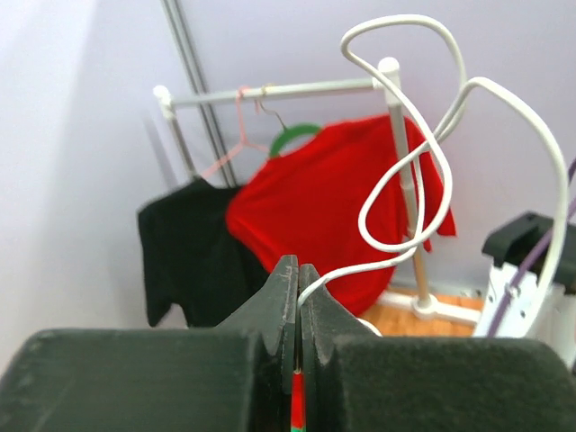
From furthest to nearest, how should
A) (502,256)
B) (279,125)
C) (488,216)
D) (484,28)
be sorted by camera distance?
(279,125) → (488,216) → (484,28) → (502,256)

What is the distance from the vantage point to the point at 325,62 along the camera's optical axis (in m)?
0.779

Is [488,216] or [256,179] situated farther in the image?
[488,216]

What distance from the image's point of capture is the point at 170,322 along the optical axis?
94.9cm

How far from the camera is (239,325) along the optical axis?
0.270 ft

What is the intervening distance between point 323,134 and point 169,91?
416mm

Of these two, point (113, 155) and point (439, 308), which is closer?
point (113, 155)

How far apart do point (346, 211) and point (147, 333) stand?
788 millimetres

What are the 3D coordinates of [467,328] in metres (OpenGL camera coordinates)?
(0.386, -0.243, -0.817)

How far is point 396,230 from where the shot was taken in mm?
776

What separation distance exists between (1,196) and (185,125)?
424 millimetres

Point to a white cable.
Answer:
[563,180]

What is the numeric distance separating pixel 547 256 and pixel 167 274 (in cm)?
61.5

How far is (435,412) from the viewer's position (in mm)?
30

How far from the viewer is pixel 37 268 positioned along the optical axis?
2.207ft

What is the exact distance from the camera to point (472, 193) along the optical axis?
813mm

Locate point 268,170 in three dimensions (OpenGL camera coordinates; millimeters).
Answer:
(-36, 85, -737)

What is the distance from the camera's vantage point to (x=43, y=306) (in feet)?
2.250
